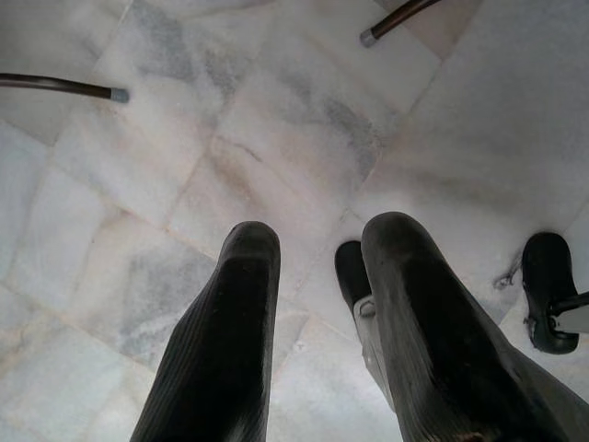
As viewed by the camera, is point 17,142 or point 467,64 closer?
point 467,64

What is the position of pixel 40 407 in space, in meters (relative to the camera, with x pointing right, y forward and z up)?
(-0.507, 0.740, -0.369)

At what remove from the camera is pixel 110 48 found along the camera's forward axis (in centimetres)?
71.1

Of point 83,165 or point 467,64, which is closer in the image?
point 467,64

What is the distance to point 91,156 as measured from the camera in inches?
28.20

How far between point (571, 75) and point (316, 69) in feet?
1.422

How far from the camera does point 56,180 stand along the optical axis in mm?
726

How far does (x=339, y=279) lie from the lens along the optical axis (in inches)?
25.19

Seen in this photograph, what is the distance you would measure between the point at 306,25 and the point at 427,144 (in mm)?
300

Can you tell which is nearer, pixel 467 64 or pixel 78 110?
pixel 467 64

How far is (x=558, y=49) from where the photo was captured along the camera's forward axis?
62.9 centimetres

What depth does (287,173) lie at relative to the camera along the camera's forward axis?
0.672 metres

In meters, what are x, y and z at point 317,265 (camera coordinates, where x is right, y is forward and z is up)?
(0.036, 0.669, -0.080)

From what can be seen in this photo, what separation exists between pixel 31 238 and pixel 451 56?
852mm

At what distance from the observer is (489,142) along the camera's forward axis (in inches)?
25.03

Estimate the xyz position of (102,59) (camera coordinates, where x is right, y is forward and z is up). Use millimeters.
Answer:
(-371, 713, 308)

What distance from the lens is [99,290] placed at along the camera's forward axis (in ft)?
2.353

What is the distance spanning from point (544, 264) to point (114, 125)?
2.612 feet

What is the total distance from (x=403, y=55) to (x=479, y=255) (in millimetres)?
368

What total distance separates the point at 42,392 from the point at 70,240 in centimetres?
30.7

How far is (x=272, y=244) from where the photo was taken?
96mm
